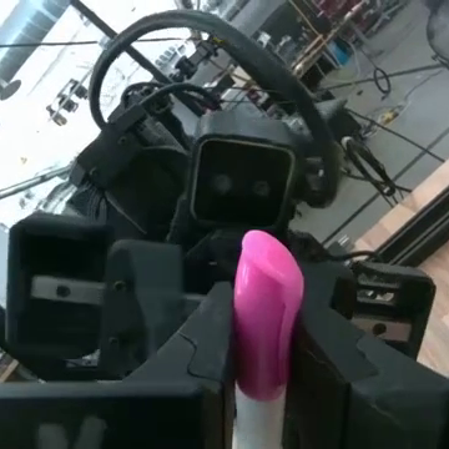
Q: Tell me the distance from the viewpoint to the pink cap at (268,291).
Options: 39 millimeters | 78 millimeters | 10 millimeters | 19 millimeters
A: 78 millimeters
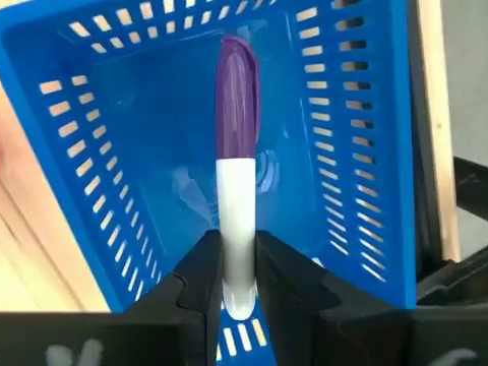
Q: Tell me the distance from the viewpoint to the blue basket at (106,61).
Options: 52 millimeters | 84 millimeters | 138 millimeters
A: 138 millimeters
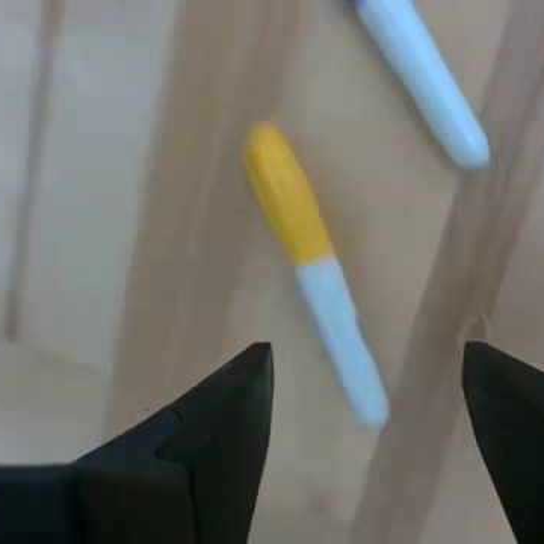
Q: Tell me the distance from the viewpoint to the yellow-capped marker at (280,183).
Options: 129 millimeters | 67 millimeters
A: 129 millimeters
